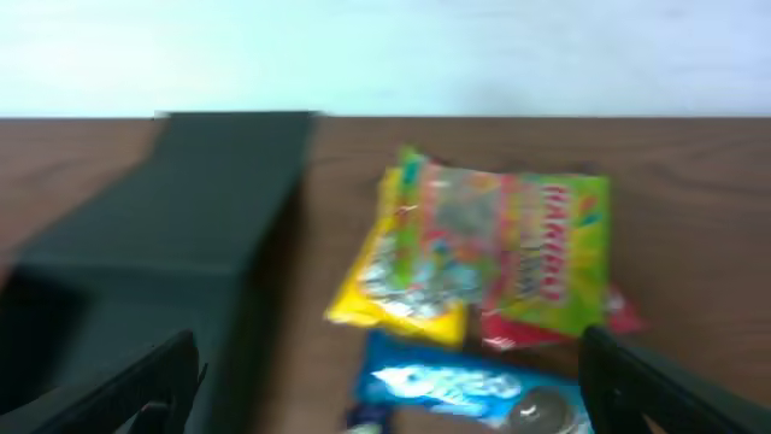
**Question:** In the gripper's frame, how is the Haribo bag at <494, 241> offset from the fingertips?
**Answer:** 3.6 inches right, 3.3 inches down, 8.5 inches forward.

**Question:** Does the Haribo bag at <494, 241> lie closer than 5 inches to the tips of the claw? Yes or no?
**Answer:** No.

